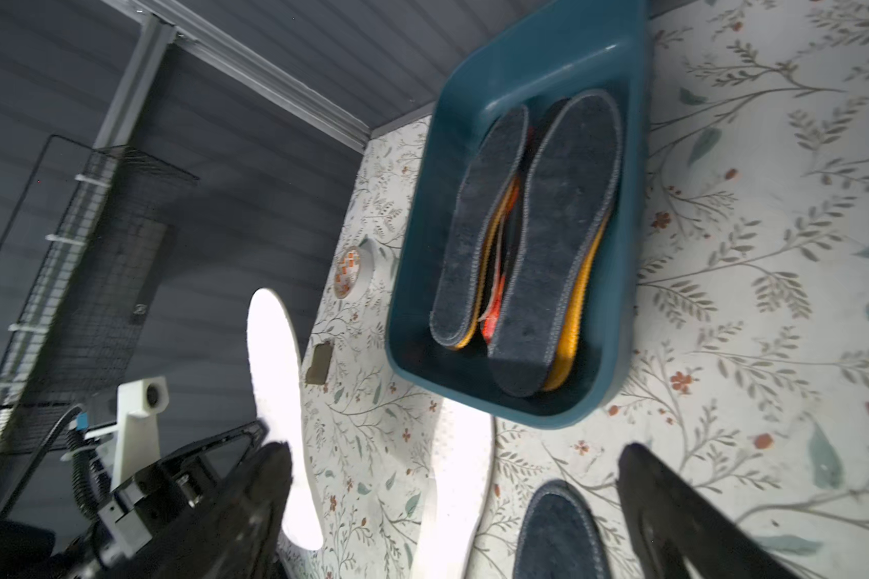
| the dark grey insole at (494, 165) distance (gripper tips) | 31.5 centimetres. |
| the dark teal storage box at (579, 46) distance (gripper tips) | 37.9 centimetres. |
| the white insole at (272, 343) distance (gripper tips) | 26.2 centimetres. |
